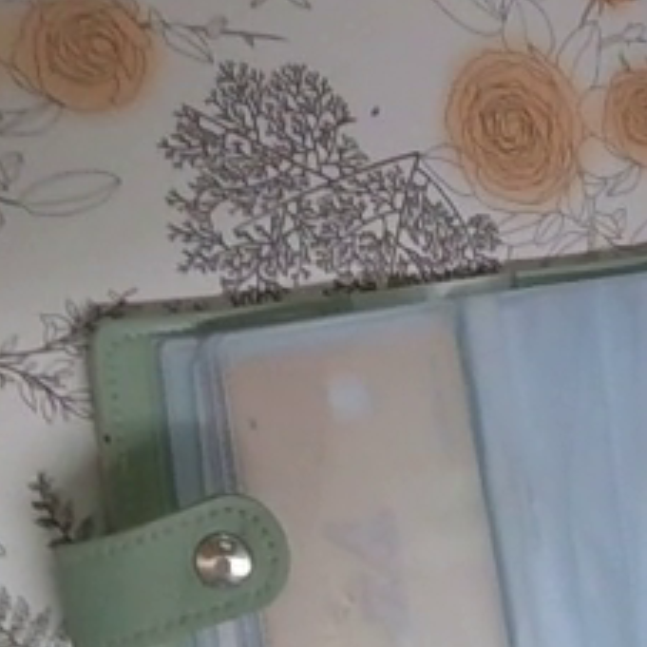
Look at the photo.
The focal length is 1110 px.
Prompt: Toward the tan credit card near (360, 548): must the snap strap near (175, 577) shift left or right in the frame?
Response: right

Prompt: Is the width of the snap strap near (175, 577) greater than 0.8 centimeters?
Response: yes

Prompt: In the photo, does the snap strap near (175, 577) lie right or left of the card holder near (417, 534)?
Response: left

